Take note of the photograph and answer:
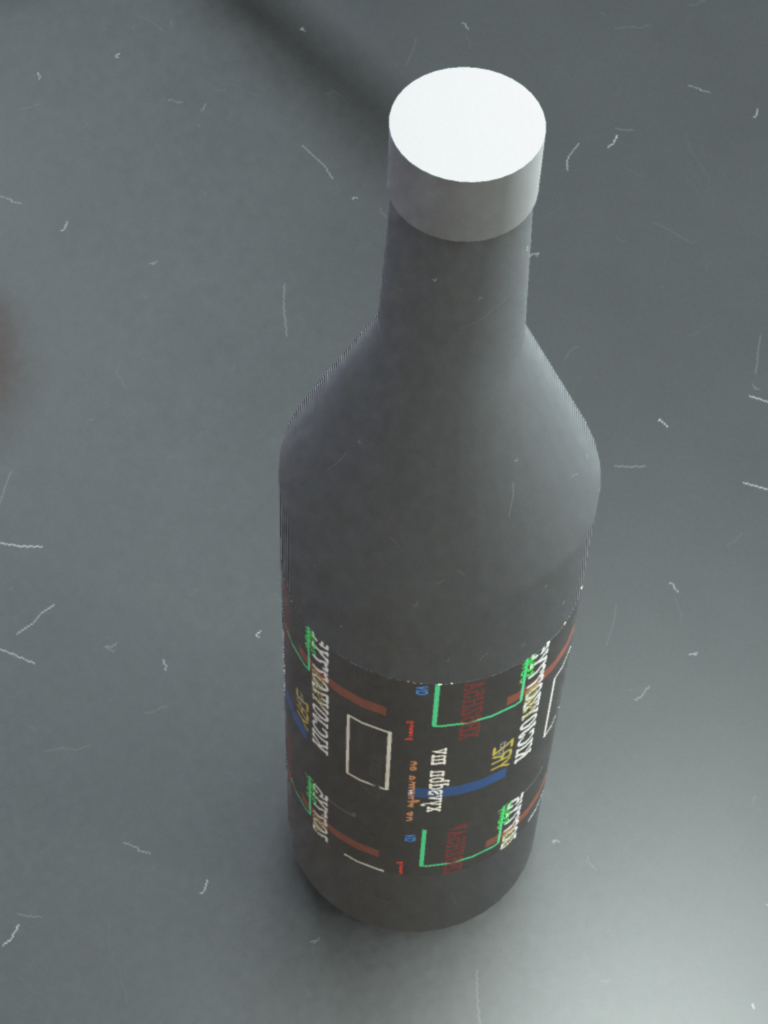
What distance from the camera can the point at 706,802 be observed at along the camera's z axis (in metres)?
0.669

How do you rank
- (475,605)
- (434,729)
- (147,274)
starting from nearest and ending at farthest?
(475,605)
(434,729)
(147,274)

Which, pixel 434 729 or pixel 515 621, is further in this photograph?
pixel 434 729

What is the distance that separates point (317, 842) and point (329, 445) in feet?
0.579

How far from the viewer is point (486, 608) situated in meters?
0.492

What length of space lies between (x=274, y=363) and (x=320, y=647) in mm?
249

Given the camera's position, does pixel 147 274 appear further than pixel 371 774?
Yes

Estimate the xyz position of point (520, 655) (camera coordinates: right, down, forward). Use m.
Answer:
(0.033, 0.034, 0.518)

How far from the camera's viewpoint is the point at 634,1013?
2.067 feet

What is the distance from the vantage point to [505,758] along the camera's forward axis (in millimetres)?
563

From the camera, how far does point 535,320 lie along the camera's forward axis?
774 millimetres

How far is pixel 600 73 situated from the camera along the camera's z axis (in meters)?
0.843

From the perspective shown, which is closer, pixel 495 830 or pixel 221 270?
pixel 495 830

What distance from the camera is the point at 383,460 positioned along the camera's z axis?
0.472 metres

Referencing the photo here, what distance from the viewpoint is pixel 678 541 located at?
0.722 metres

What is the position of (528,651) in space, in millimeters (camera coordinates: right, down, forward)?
(35, 34, 520)

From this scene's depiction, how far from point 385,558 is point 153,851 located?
0.678 ft

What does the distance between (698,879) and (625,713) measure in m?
0.060

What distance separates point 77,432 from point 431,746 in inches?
9.63

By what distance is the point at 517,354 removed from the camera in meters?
0.461

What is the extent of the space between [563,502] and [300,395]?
0.275 m

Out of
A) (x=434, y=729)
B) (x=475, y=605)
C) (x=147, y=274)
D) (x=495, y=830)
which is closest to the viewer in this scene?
(x=475, y=605)

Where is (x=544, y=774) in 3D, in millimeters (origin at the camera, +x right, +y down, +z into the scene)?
(45, 74, 610)
